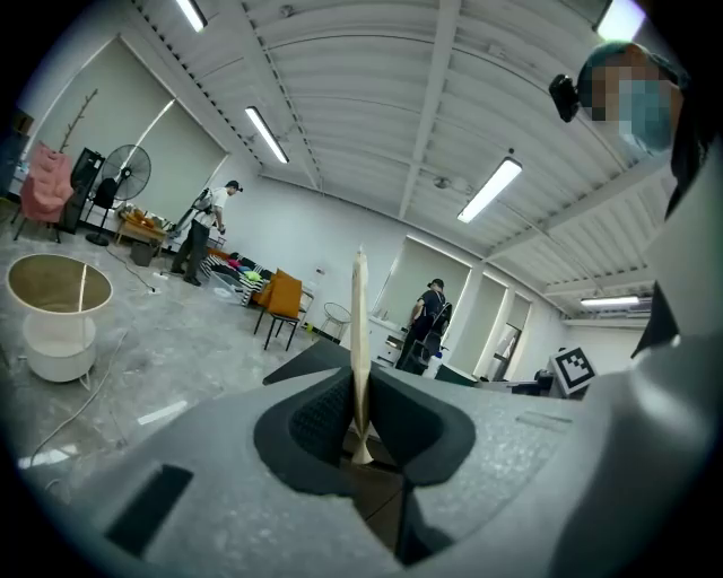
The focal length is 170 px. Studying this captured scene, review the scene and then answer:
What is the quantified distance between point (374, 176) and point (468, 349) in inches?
150.05

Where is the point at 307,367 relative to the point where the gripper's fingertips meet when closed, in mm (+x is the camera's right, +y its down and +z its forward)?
(-160, 181, 333)

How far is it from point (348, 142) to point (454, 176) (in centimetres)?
155.6

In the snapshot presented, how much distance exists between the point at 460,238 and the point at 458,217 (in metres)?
1.127

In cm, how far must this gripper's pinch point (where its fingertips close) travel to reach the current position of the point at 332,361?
50.6

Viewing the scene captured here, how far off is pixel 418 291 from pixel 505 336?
250.1 centimetres

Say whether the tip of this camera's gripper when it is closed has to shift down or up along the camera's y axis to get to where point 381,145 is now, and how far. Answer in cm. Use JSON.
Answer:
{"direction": "up", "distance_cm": 194.6}

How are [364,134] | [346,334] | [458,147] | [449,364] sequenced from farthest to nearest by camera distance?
[449,364], [346,334], [364,134], [458,147]

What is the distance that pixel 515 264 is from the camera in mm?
2907

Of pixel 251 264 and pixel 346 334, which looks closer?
pixel 346 334

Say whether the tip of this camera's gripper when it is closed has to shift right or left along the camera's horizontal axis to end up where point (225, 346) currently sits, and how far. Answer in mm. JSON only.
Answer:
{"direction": "left", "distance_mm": 1359}

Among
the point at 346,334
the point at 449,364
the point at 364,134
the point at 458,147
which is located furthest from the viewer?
the point at 449,364

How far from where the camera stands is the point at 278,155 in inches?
90.22

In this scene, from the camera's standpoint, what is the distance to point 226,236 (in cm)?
343.4

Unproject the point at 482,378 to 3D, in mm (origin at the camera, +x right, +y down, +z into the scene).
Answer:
(2287, 1778, 2587)

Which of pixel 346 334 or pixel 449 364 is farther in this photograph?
pixel 449 364

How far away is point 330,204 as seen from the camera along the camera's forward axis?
352.5cm

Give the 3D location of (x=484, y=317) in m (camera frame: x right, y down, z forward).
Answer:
(2.639, 0.713, 3.195)

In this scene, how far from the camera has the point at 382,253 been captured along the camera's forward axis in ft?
11.039

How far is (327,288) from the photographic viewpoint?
323.8 centimetres

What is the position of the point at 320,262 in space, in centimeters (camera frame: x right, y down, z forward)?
(-82.3, -44.7, 332.2)

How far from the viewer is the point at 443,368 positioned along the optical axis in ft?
7.282

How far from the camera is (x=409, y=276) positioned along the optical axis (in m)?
3.314

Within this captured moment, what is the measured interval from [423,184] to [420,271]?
1645 millimetres

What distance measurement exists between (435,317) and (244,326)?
2541 mm

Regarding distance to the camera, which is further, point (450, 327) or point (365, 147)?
point (450, 327)

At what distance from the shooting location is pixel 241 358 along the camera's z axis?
135.6cm
